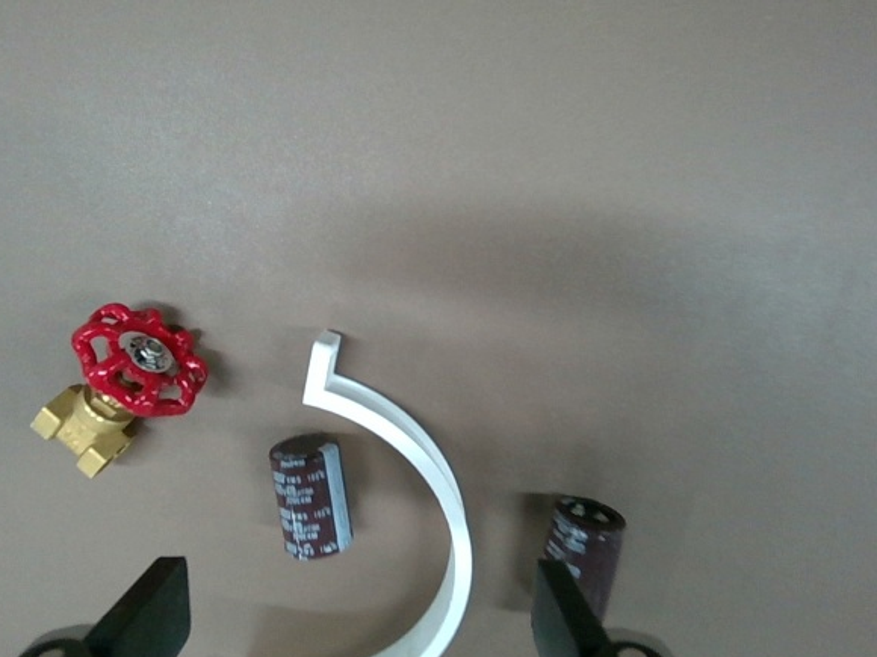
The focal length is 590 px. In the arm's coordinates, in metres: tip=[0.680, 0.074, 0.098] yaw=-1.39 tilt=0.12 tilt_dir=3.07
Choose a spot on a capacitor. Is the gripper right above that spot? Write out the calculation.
Capacitor: pixel (307, 467)
Where the gripper would land: (381, 462)
Offset right in the image ≈ -0.027 m
Offset up in the image ≈ 0.009 m
Image right, in the arm's axes = (cos(yaw), sin(yaw)) = (cos(-1.39), sin(-1.39)) = (0.180, -0.984)
Image up, in the arm's axes = (-sin(yaw), cos(yaw)) = (0.984, 0.180)
Move = offset right × image right + offset up × image up = -0.027 × (0.180, -0.984) + 0.009 × (0.984, 0.180) = (0.004, 0.028) m
Target = tip + move = (0.680, 0.074) + (0.004, 0.028) = (0.684, 0.102) m
Distance to move = √(0.004² + 0.028²) = 0.028 m
Lined up (within 0.02 m)? 0.028 ≥ 0.02, so no
